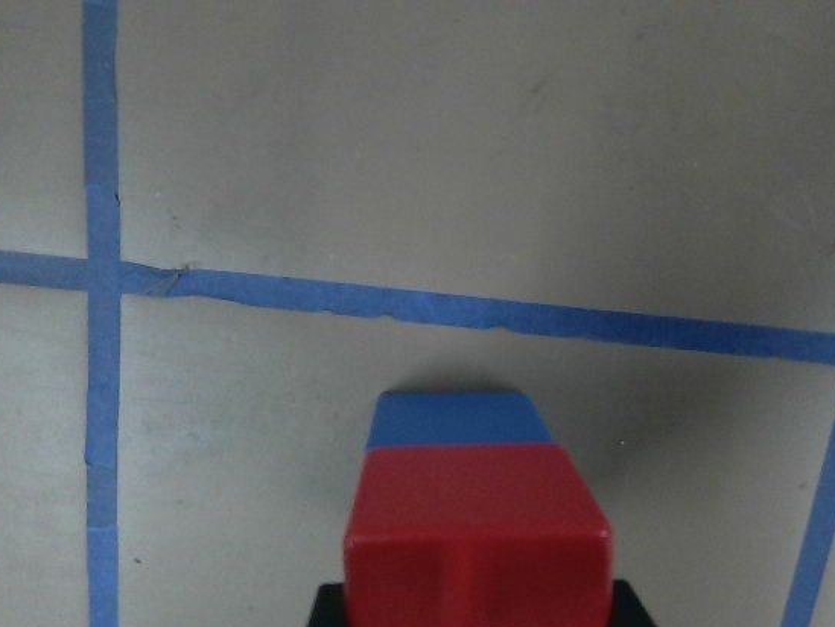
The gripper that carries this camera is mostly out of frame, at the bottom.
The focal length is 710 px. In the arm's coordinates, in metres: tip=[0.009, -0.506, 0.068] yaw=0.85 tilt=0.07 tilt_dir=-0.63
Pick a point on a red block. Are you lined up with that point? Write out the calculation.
Red block: at (476, 566)
Where the gripper would land: (472, 622)
Gap right in the picture ≈ -0.001 m
Gap up in the picture ≈ 0.025 m
Picture right, in the arm's axes = (cos(yaw), sin(yaw)) = (cos(0.85), sin(0.85)) = (0.660, 0.751)
Picture up, in the arm's axes = (-sin(yaw), cos(yaw)) = (-0.751, 0.660)
Move = gap right × picture right + gap up × picture up = -0.001 × (0.660, 0.751) + 0.025 × (-0.751, 0.660) = (-0.019, 0.016) m
Goal = tip + move = (0.009, -0.506) + (-0.019, 0.016) = (-0.010, -0.490) m
Distance to move = √((-0.019)² + 0.016²) = 0.025 m
Lined up (within 0.02 m)? 0.025 ≥ 0.02, so no
